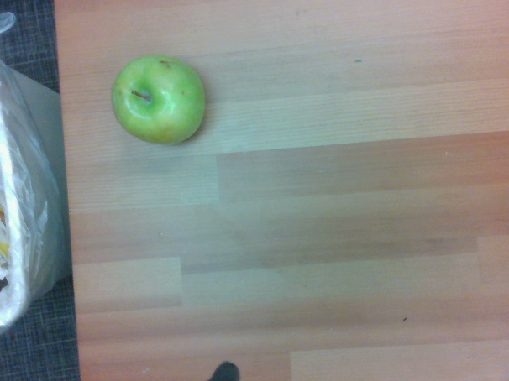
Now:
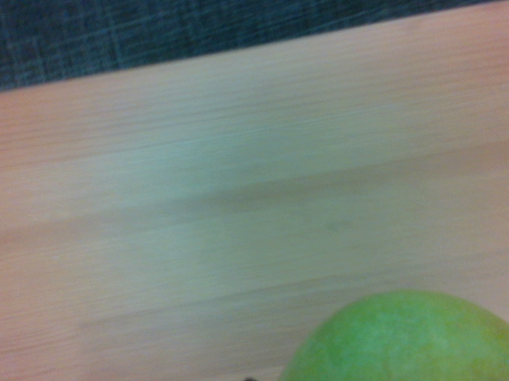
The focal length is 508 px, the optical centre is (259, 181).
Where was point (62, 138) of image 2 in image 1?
out of view
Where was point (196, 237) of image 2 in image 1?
[213, 12]
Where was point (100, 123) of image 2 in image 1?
out of view
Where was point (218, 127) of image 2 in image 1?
out of view
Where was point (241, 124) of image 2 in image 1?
out of view
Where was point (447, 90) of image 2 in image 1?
out of view
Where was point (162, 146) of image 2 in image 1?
out of view
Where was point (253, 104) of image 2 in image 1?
out of view
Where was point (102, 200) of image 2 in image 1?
out of view
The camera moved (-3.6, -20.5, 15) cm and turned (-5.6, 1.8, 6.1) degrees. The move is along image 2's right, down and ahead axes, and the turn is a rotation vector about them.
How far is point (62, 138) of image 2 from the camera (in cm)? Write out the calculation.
In image 1: out of view, so can't triangulate
Estimated depth ≈ 25.6 cm
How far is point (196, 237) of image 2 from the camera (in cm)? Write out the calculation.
In image 1: (213, 12)
Lens distortion: small
With the camera's turn undone = (213, 12) rotated by (5.6, -1.8, -6.1) degrees = (174, -39)
Shift in y = -39 - 237 = -276 px
Pixels from centre = -39 - 181 = -220 px
Depth = (focal length · move down - pixels from centre · move ahead) / shift = (508 · (-20.5) - (-220) · 15) / (-276) = (-10414 - (-3300)) / (-276) = -7114 / (-276) = 25.8 cm
